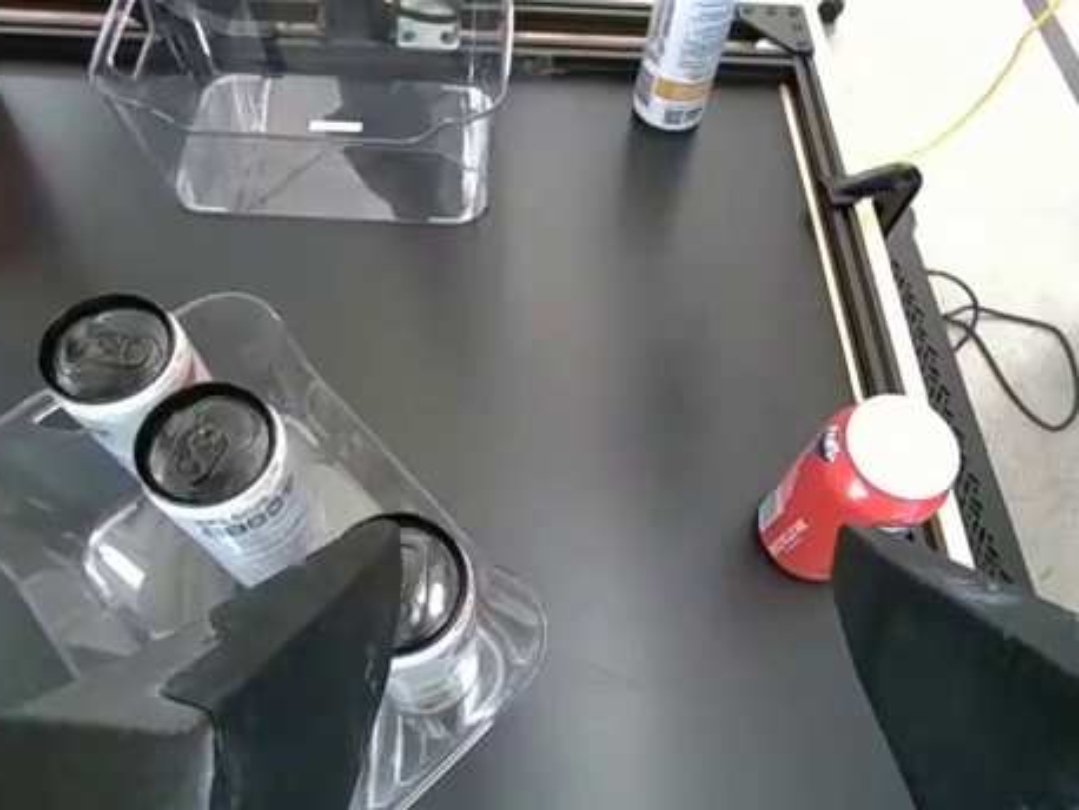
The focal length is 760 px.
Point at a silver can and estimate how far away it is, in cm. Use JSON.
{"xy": [116, 356], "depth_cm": 31.2}
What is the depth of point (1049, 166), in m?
1.868
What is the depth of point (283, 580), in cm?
8.4
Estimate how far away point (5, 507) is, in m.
0.374
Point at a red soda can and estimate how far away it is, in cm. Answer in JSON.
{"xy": [870, 474], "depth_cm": 35.0}
